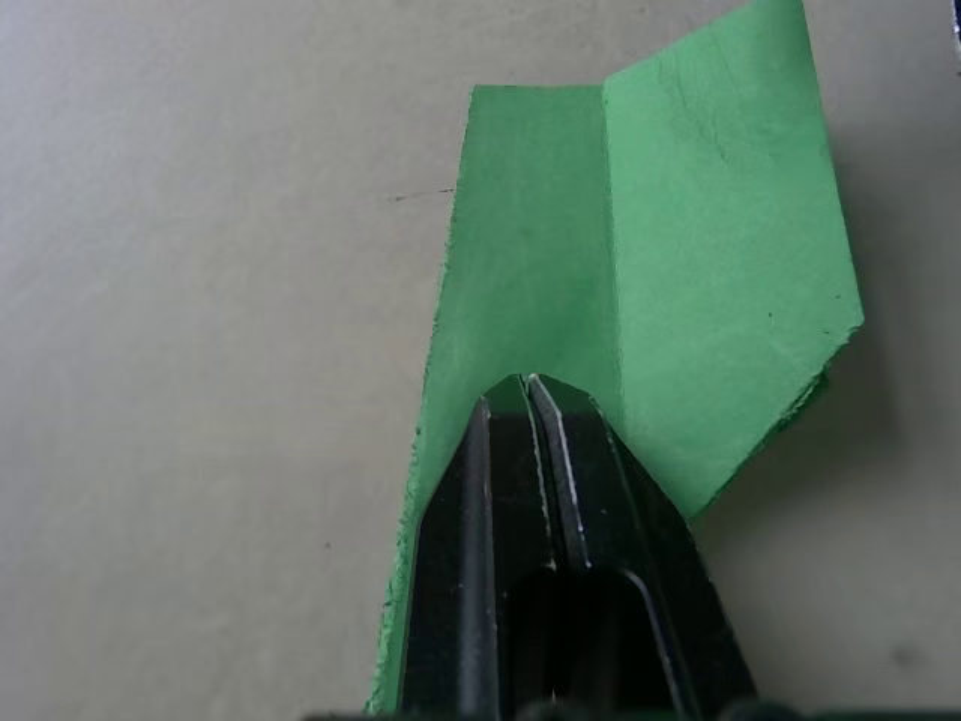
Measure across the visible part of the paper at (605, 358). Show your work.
Real span ≈ 6.3 cm
Edge pixels: (435, 329), (809, 393)
Span in the image = sqrt((809 - 435)^2 + (393 - 329)^2) = 379 px
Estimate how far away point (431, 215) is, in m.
0.127
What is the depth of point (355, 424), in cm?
10.4
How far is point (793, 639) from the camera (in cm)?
8.7
